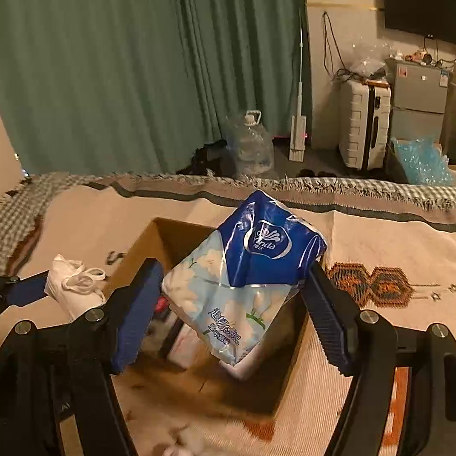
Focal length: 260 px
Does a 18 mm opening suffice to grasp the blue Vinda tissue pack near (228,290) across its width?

No

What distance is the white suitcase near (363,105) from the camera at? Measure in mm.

Maybe 1368 mm.

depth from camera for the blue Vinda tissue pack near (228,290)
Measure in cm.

It's about 10.3 cm away.

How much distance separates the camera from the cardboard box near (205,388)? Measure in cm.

I'd say 25.0 cm.

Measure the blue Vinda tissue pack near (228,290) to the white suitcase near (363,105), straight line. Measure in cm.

Around 159.8 cm, point to point.

